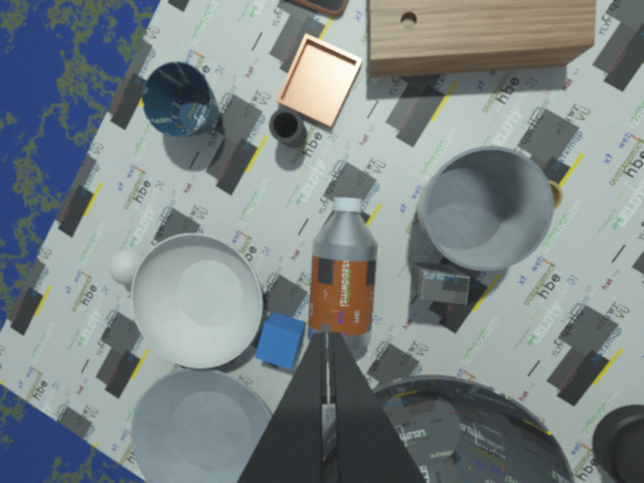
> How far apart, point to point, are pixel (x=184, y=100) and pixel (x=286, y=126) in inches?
4.8
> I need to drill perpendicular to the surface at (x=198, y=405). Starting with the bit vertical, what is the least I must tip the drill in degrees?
0
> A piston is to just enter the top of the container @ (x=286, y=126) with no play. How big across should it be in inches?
1.0
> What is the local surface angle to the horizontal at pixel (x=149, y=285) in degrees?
50
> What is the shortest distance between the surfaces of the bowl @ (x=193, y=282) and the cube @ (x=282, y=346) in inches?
0.2
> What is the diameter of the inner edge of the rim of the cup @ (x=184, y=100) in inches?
2.8
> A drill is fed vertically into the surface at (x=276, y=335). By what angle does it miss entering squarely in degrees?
0
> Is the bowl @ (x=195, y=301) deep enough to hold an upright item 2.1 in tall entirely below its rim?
no
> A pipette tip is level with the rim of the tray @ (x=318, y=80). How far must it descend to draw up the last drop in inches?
0.3
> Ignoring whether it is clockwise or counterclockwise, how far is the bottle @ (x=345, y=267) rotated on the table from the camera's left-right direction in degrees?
87
